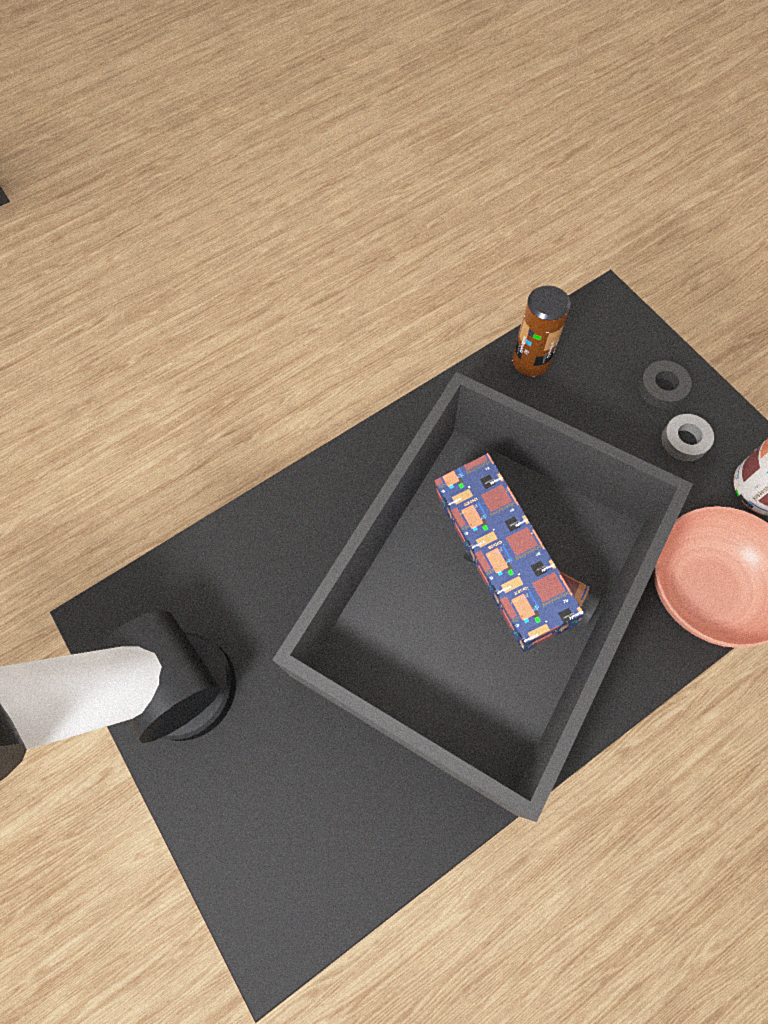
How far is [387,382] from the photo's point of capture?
1.748m

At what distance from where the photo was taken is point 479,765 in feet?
2.495

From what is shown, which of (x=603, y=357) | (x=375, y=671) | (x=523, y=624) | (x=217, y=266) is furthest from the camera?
(x=217, y=266)

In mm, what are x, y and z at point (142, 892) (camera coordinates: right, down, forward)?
(-477, 751, 1330)

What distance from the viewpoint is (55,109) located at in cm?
216.0

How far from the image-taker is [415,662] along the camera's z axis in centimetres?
80.5

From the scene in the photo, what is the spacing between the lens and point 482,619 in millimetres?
822

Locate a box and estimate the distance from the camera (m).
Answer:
(508, 553), 0.725 m

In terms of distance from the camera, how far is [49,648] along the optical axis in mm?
1515

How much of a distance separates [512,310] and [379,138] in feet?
2.454

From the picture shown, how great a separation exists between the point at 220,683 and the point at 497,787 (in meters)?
0.329

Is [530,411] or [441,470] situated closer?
[530,411]

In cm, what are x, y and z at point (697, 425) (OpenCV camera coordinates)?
(41.6, -11.5, 89.4)

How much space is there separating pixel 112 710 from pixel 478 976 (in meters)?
1.041

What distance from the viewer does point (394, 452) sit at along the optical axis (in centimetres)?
91.3

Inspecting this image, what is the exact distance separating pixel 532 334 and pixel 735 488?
0.330 metres

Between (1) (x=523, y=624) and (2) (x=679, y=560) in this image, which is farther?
(2) (x=679, y=560)

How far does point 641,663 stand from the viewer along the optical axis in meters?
0.800
